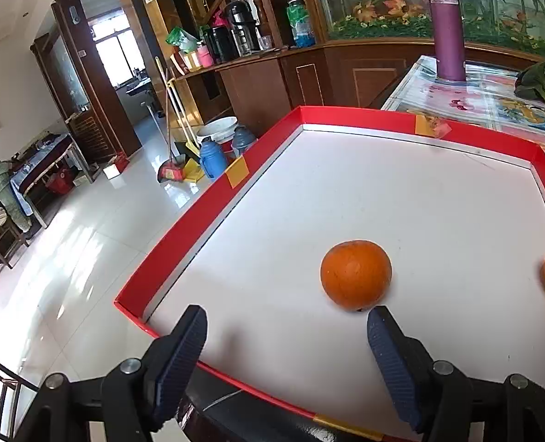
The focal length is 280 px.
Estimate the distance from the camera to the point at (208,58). Roughly 1.48 meters.
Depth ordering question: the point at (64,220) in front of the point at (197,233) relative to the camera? no
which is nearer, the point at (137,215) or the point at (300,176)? I'd say the point at (300,176).
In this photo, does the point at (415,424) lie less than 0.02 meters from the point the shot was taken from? no
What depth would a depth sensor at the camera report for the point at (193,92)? Roughly 1.83 meters.
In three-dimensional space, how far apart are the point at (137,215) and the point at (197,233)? Roughly 1.98 meters.
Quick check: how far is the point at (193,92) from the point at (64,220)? Approximately 1.93 meters.
